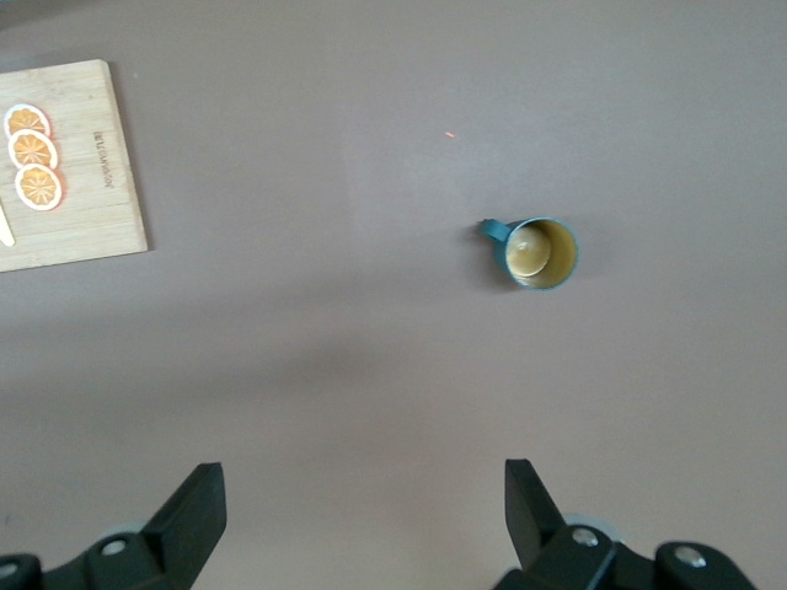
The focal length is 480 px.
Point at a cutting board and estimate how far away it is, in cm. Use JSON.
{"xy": [96, 220], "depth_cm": 60.7}
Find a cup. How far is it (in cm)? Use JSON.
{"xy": [536, 248], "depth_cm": 61.0}
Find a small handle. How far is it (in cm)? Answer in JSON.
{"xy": [496, 230], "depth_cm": 57.5}
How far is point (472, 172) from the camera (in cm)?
60.3
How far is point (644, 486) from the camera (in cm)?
66.7
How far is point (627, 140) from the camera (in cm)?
59.1
